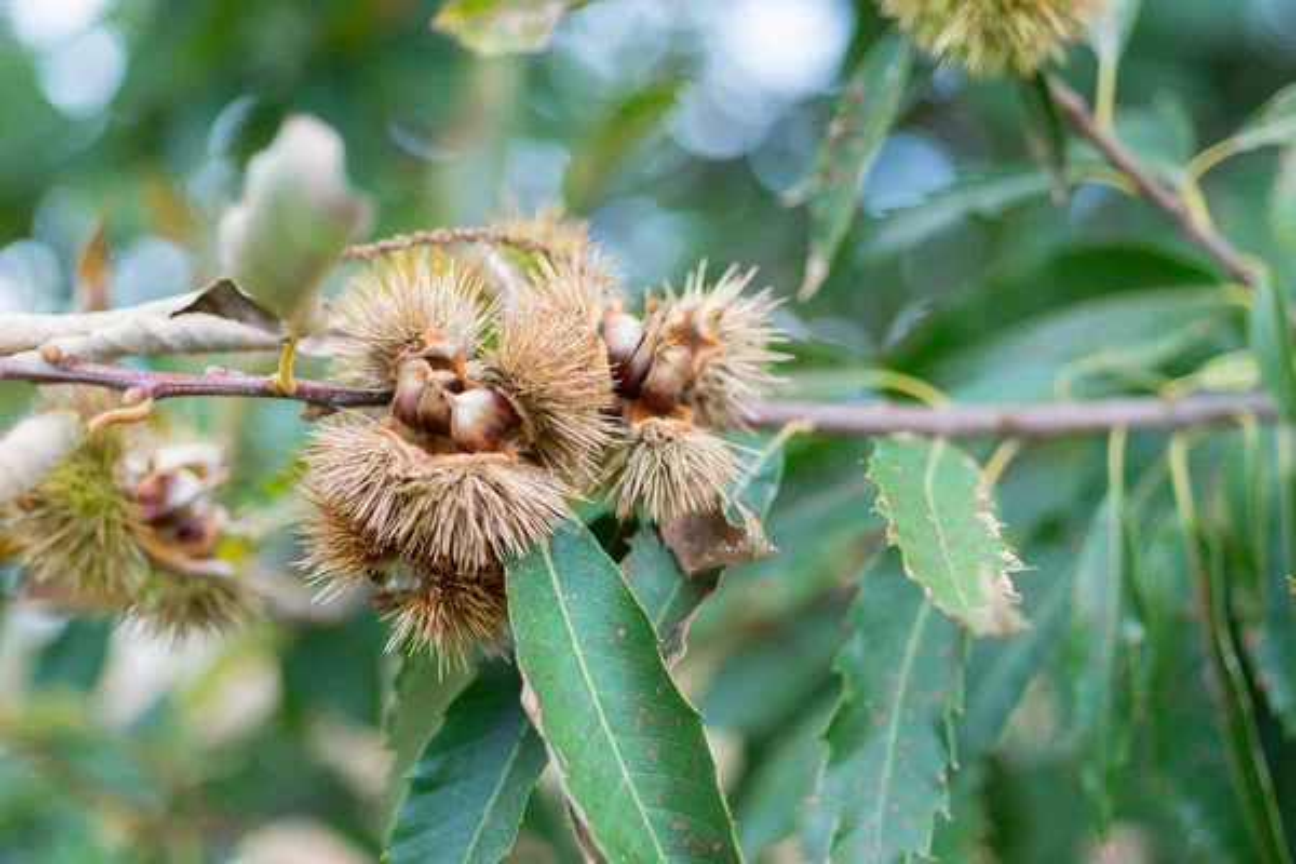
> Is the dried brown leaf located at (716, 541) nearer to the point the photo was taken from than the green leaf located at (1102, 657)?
yes
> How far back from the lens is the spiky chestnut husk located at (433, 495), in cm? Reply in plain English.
Seen from the camera, the spiky chestnut husk located at (433, 495) lies at a depth of 37.9 centimeters.
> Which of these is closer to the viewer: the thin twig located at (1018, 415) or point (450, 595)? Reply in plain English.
Between the thin twig located at (1018, 415) and point (450, 595), the lens is nearest to point (450, 595).
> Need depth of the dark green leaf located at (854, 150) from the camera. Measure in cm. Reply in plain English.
Along the camera's viewing axis, the dark green leaf located at (854, 150) is 49.6 centimeters out.
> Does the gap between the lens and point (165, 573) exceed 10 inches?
yes
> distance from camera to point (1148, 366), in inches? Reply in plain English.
The distance between the lens and point (1148, 366) is 21.8 inches.
